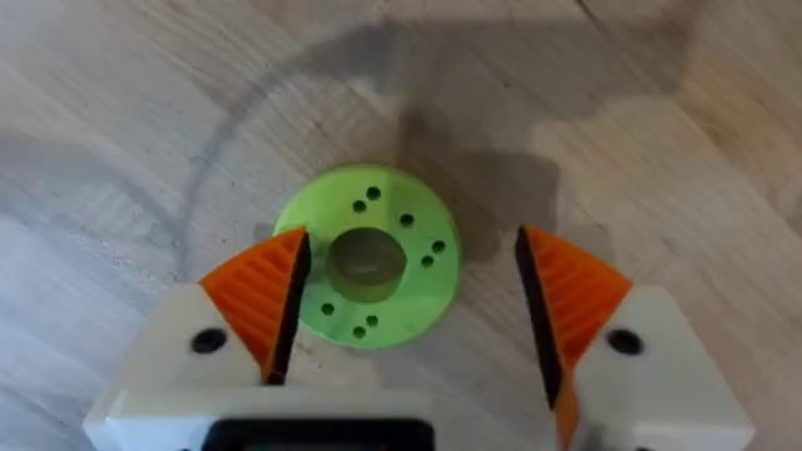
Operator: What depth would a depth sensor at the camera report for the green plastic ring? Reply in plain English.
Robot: Measured from the camera, the green plastic ring is 8.7 inches away.
